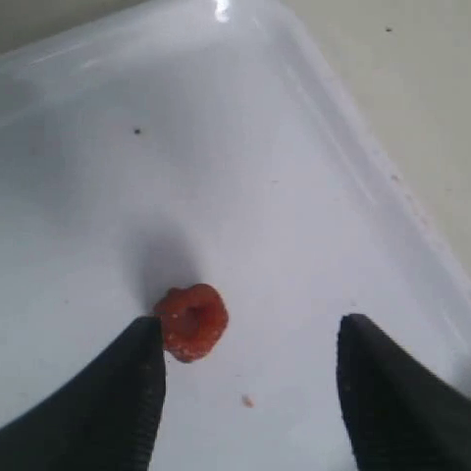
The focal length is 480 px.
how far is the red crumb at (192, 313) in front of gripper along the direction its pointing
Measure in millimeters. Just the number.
29
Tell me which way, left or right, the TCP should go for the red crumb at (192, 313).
left
